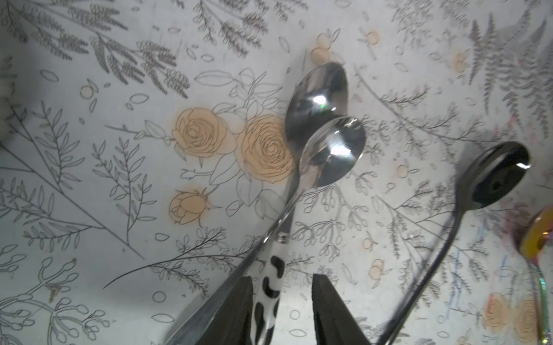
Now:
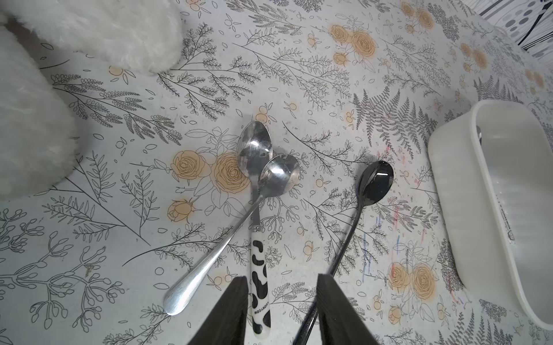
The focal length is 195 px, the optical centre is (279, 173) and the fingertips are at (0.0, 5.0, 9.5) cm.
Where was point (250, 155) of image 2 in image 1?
[305, 121]
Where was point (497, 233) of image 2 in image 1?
out of view
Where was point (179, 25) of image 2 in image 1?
out of view
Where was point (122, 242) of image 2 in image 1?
[102, 252]
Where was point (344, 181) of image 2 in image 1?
[440, 171]
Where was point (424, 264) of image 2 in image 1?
[534, 296]
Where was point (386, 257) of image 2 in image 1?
[484, 285]
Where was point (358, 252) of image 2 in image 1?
[446, 277]
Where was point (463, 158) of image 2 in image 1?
out of view
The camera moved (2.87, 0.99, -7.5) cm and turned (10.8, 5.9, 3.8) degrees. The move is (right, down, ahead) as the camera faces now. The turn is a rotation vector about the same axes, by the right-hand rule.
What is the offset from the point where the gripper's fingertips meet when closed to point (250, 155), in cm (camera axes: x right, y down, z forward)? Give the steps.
Match in image 1: (305, 121)
Lens distortion: small
With the camera's turn undone = (305, 121) rotated by (-10.8, -5.9, -3.8) degrees = (282, 158)
Shift in x = 282 - 250 = 32 px
Pixels from centre = 282 - 279 = 3 px
Depth = (focal length * move right - pixels from centre * move ahead) / shift = (195 * 2.87 - 3 * (-7.5)) / 32 = (559.65 - (-22.5)) / 32 = 582.15 / 32 = 18.2 cm
Right of the camera = (x - centre x) * depth / focal length = (250 - 279) * 18.2 / 195 = -2.7 cm
Down from the camera = (y - centre y) * depth / focal length = (155 - 173) * 18.2 / 195 = -1.7 cm
From the fingertips = (right, down, depth) - fingertips = (-2.7, -1.7, 18.2) - (0.0, 5.0, 9.5) = (-2.7, -6.7, 8.7) cm
Between the fingers? no
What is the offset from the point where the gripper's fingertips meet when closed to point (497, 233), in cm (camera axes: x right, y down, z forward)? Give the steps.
Match in image 1: out of view, so can't triangulate
Depth by eye: about 20.8 cm
Right of the camera: about 23.3 cm
Down from the camera: about 6.0 cm
From the fingertips = (right, down, depth) - fingertips = (23.3, 6.0, 20.8) - (0.0, 5.0, 9.5) = (23.3, 1.0, 11.3) cm
Between the fingers? no
